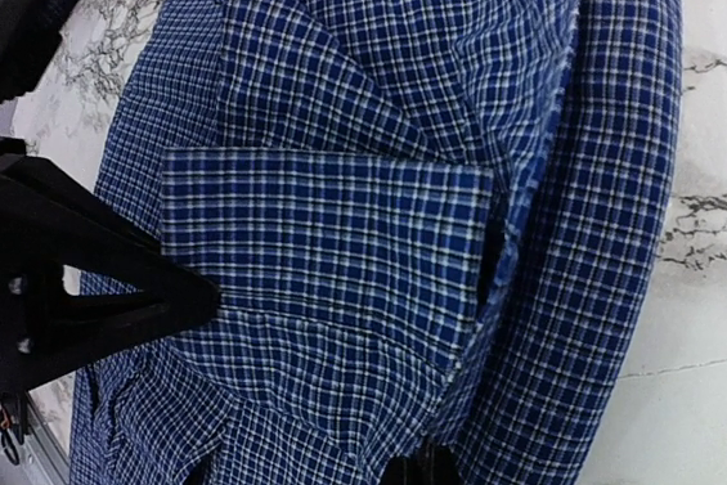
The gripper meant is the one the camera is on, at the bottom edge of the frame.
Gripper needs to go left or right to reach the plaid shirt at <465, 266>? Right
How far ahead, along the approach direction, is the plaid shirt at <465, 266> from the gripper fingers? 0.04 metres
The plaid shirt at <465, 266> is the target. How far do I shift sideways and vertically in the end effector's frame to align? Right: 0.02 metres, up: 0.04 metres
